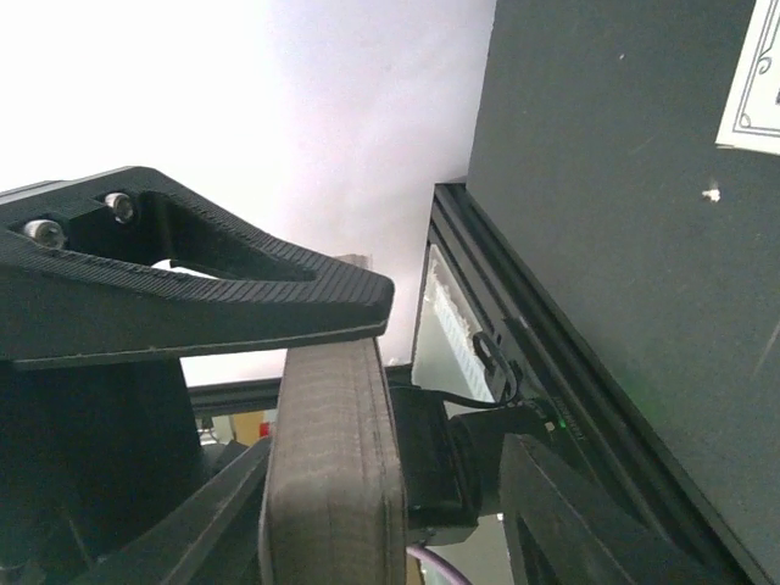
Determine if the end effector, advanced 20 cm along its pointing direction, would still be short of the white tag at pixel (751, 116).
No
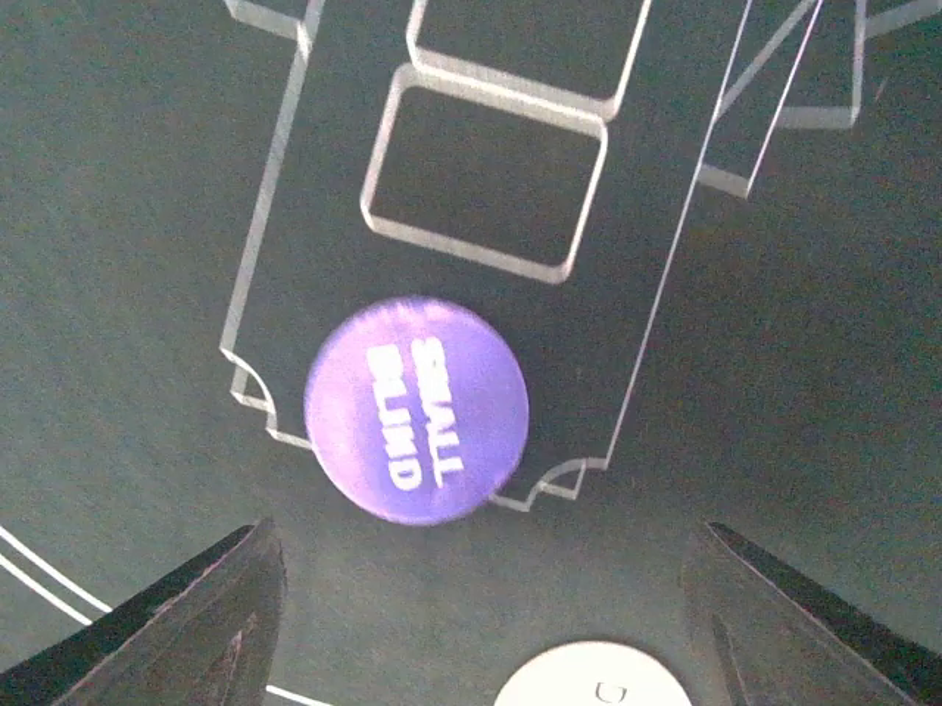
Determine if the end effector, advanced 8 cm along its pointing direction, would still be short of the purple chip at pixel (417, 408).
No
